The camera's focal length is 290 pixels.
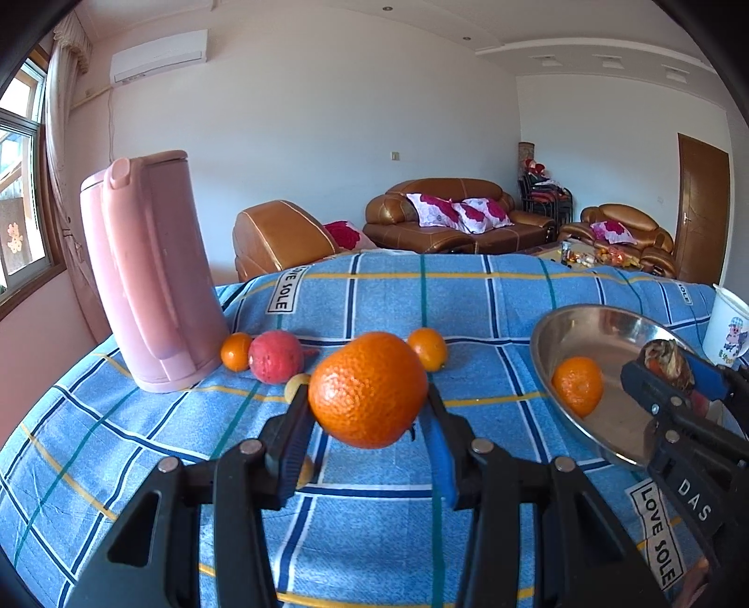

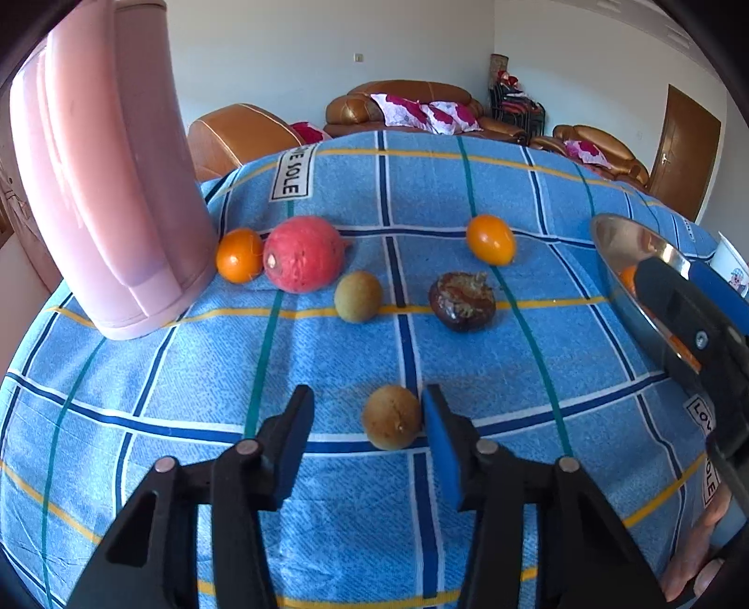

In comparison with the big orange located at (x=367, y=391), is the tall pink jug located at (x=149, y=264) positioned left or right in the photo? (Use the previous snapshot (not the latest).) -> Left.
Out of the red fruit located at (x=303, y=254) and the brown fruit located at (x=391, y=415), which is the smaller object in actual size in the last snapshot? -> The brown fruit.
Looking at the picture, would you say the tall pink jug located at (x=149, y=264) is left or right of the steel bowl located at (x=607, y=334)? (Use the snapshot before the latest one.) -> Left.
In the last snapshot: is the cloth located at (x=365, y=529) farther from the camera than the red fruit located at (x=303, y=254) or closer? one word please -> Closer.
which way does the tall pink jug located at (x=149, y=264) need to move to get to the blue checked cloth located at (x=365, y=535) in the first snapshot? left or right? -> Right.
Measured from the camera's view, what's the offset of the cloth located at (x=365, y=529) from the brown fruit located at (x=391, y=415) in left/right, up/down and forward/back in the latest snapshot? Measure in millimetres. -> 10 millimetres left, 46 millimetres down, 15 millimetres back.
